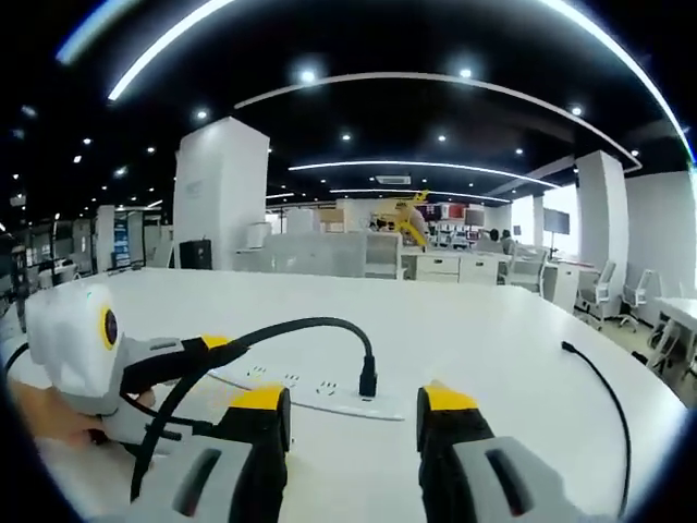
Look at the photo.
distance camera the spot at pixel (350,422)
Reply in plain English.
About 0.174 meters from the camera.
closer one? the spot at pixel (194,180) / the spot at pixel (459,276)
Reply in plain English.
Pretty sure it's the spot at pixel (459,276).
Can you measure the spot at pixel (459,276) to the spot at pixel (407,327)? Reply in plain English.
I'd say 1.856 meters.
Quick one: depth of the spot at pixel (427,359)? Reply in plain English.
Looks like 0.280 meters.
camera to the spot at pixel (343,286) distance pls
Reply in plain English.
Close to 0.705 meters.
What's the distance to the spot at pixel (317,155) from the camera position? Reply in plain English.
It's 4.577 meters away.
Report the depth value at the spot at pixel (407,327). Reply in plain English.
It's about 0.389 meters away.
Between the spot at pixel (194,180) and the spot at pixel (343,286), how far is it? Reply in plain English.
Around 2.978 meters, point to point.
